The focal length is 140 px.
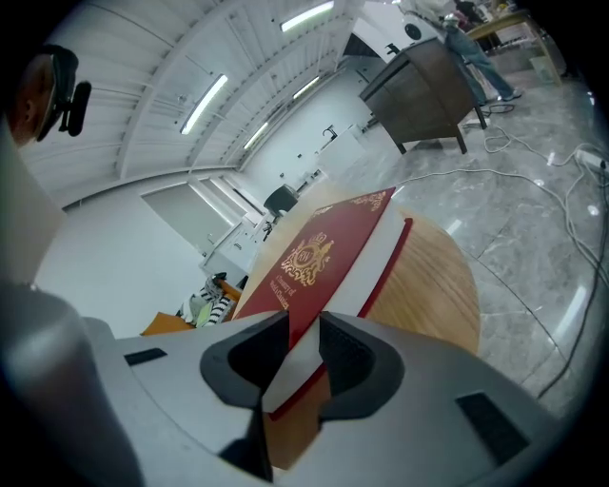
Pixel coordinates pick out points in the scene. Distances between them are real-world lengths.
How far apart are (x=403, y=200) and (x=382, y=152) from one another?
140.3 centimetres

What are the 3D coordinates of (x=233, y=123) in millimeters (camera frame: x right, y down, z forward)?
(-1931, -3283, 3109)

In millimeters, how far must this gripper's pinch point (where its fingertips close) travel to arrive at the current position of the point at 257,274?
430

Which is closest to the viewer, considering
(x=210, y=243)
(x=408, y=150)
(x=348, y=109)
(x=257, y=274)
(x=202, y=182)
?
(x=257, y=274)

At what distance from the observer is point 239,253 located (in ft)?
6.824

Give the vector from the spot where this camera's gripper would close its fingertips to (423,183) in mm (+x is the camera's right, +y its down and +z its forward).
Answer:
(824, -442, 654)

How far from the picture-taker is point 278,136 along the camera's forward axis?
4706mm

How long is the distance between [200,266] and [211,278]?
93.6 centimetres

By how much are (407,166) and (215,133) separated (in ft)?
14.084

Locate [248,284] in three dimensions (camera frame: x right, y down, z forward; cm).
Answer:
(-20.0, 16.4, 50.0)

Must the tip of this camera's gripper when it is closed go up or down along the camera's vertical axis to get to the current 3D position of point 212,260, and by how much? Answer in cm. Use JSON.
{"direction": "down", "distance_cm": 22.7}

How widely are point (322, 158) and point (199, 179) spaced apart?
3455mm

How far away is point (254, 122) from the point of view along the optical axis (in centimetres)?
376.6

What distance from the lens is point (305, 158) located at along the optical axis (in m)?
5.119

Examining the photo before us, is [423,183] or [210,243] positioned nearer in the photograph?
[423,183]

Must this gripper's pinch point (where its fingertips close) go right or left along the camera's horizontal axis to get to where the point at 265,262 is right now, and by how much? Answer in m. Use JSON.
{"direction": "left", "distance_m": 0.133}

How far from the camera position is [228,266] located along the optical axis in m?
1.906

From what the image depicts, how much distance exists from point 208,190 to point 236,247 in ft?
7.512

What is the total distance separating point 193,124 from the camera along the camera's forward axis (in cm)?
169.0

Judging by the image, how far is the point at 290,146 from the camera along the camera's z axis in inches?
193.30

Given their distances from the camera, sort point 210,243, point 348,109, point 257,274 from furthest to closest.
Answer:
point 348,109
point 210,243
point 257,274

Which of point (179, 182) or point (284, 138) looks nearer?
point (179, 182)

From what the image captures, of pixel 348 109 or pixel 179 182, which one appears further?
pixel 348 109

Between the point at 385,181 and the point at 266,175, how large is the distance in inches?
207.09

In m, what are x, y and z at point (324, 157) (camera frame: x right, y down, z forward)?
(0.398, -1.564, 2.462)

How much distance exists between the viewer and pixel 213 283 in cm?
122.9

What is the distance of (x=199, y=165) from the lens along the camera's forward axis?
3.209 m
